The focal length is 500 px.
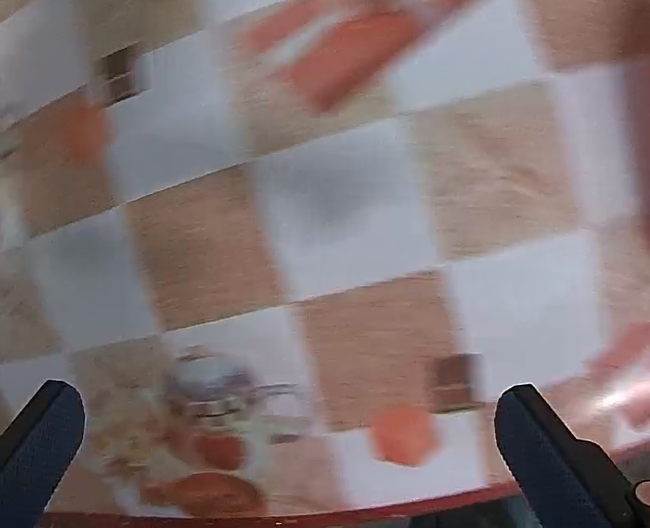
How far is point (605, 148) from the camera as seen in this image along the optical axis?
0.616ft

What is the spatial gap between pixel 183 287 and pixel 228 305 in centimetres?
2.4

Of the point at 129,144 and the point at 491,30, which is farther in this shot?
the point at 129,144

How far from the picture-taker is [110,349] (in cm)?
23.8

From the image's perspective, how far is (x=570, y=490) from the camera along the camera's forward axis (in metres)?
0.072

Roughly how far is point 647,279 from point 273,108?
186mm

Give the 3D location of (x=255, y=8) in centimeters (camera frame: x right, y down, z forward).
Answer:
(-2.9, -11.3, 19.8)

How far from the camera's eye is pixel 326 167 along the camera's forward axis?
20.8 cm

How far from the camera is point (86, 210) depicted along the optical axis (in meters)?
0.228

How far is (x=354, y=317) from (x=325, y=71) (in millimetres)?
107

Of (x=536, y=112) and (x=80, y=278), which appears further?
(x=80, y=278)

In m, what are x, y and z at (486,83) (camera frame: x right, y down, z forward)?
(0.069, -0.074, 0.191)

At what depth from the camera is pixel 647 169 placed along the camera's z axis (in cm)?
18.6

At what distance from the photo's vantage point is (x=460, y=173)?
0.656ft

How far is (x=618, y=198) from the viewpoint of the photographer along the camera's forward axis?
7.51 inches

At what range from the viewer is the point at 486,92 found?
19.2 centimetres

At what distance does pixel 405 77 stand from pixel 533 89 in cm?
5.6

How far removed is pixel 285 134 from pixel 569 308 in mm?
146

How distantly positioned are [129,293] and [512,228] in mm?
181

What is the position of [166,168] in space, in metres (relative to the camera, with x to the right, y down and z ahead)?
(-0.073, -0.044, 0.218)
